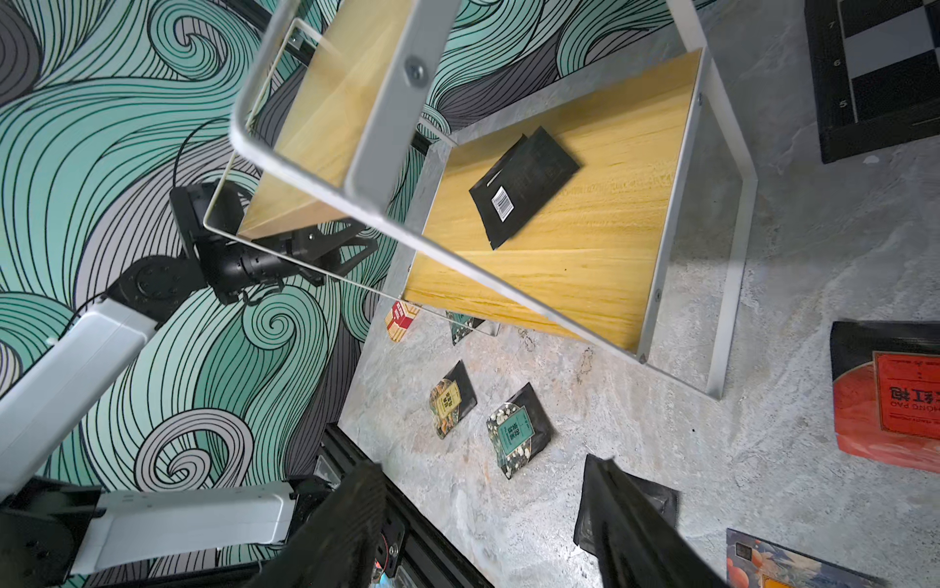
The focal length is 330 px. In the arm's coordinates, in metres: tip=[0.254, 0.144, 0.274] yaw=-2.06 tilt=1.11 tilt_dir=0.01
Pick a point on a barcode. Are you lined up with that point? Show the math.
Barcode: pixel (504, 207)
Going straight down, the gripper lands at: (710, 468)
Error right in the picture ≈ -0.073 m
Error up in the picture ≈ 0.194 m
Picture right, in the arm's axes = (cos(yaw), sin(yaw)) = (cos(-2.06), sin(-2.06)) = (-0.470, -0.883)
Picture up, in the arm's axes = (-sin(yaw), cos(yaw)) = (0.883, -0.470)
Move = error right × picture right + error up × picture up = -0.073 × (-0.470, -0.883) + 0.194 × (0.883, -0.470) = (0.206, -0.027) m
Target = tip + move = (0.254, 0.144) + (0.206, -0.027) = (0.460, 0.117) m
Distance to move = √(0.206² + (-0.027)²) = 0.208 m
Lined up (within 0.02 m)? 0.208 ≥ 0.02, so no
